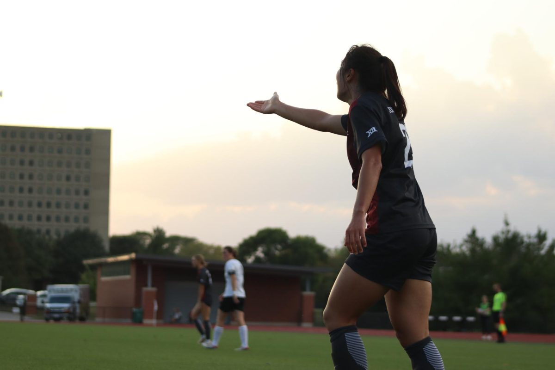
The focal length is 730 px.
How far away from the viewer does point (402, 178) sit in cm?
407

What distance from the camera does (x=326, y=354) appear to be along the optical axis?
1409cm

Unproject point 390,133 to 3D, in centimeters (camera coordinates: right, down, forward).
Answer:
(63, -28, 407)

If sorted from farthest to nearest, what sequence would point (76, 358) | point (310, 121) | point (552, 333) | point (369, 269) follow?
1. point (552, 333)
2. point (76, 358)
3. point (310, 121)
4. point (369, 269)

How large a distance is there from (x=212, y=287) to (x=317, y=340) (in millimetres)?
27892

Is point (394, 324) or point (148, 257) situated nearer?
point (394, 324)

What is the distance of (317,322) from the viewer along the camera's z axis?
49.1 meters

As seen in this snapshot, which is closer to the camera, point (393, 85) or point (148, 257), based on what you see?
point (393, 85)

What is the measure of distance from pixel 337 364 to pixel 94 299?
3005 inches

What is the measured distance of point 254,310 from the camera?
161ft

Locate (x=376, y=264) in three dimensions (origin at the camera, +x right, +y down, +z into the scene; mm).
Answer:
(527, 421, 3895)

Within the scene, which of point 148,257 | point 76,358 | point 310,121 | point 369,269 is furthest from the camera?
point 148,257

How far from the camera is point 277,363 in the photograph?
1117cm

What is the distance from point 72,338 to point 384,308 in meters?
34.7

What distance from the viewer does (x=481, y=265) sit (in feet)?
133

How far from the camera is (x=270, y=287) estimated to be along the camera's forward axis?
49938mm

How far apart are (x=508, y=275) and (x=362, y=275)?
37.9 metres

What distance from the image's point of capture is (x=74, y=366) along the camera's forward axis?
29.4 feet

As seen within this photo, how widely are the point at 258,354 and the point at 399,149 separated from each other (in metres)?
9.93

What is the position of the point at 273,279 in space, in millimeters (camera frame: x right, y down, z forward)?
(-269, 6478, 50250)

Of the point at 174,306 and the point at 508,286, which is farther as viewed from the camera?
the point at 174,306

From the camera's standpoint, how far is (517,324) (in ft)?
127

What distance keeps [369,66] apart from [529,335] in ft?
116
